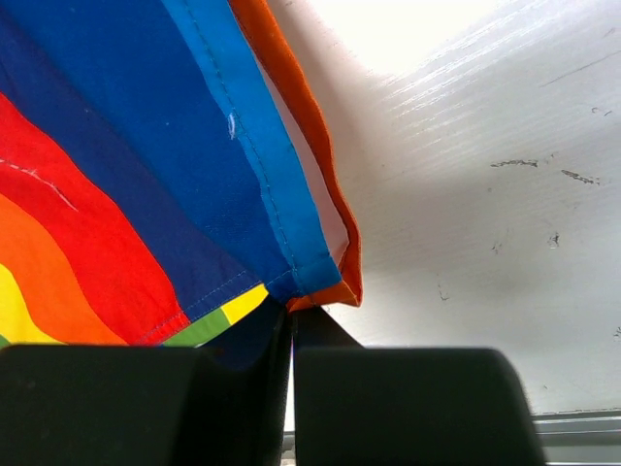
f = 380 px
> I want to know how far the spot at pixel (391, 254) is from the camera. Tell me briefly.
About 17.6 centimetres from the camera.
> How far apart, point to point, are the spot at pixel (528, 92) and the spot at pixel (309, 340)? Tell me briefly.
Roughly 11.1 centimetres in a straight line.
> camera to the spot at pixel (528, 92) distance pls
Tell me briefly.
Maybe 12.6 centimetres.
> Now find how far the spot at pixel (203, 335) is from the spot at pixel (167, 289). Tell me briefly.
My estimate is 3.2 centimetres.
> i need the depth for the spot at pixel (167, 289)
Tell me briefly.
The spot at pixel (167, 289) sits about 20.3 centimetres away.
> What's the camera depth reading for the spot at pixel (599, 163)? Tell me briefly.
The spot at pixel (599, 163) sits about 13.1 centimetres away.
